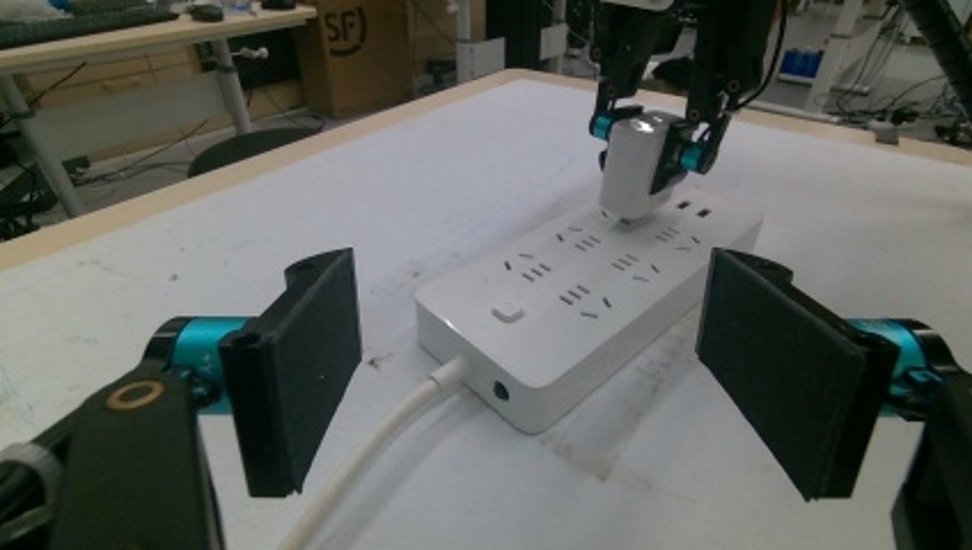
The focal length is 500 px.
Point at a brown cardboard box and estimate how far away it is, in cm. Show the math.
Position in the image: (351, 44)
Edge pixels: (302, 60), (409, 54)
Apparent span = sqrt((409 - 302)**2 + (60 - 54)**2) = 107 px
True span ~ 57.9 cm
Distance = focal length * true span / apparent span = 500 * 57.9 / 107 = 270.6 cm
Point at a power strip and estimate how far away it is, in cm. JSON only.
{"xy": [551, 310], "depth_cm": 23.4}
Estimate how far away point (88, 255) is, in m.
0.327
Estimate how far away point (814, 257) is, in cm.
32.3
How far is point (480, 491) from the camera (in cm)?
19.2
